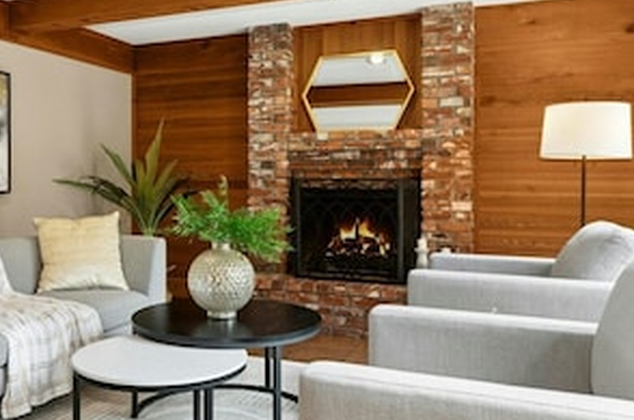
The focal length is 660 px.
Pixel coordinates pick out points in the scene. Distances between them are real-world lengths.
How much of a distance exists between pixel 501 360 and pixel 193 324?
3.97 feet

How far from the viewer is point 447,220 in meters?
4.88

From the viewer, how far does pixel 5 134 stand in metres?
4.27

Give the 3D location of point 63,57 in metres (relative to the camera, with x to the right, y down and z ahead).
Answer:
(-2.01, -1.22, 4.91)

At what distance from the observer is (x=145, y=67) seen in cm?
580

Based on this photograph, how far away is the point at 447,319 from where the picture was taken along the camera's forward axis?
85.7 inches

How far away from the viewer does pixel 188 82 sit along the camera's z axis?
5694mm

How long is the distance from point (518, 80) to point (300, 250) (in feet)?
6.58

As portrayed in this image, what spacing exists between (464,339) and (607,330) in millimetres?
408

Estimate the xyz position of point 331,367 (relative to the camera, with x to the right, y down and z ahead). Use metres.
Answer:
(0.02, 0.34, 1.46)

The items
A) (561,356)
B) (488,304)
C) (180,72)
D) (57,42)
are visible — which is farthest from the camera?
(180,72)

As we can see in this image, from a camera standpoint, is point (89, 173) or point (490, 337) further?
point (89, 173)

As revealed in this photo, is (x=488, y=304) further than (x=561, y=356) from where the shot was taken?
Yes

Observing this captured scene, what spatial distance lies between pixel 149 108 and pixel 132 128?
0.82ft

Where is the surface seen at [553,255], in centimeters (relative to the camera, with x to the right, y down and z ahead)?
(159, 30, 491)

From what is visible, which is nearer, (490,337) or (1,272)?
(490,337)

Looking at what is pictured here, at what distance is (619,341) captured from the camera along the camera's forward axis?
1.76 meters

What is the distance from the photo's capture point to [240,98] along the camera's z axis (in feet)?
18.2

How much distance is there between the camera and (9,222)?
438cm

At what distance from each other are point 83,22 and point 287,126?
1.77 meters

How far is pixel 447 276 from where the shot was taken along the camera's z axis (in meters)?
3.03

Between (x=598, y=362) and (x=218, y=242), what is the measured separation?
1.50 m

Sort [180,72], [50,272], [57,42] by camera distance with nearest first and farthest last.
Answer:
[50,272], [57,42], [180,72]
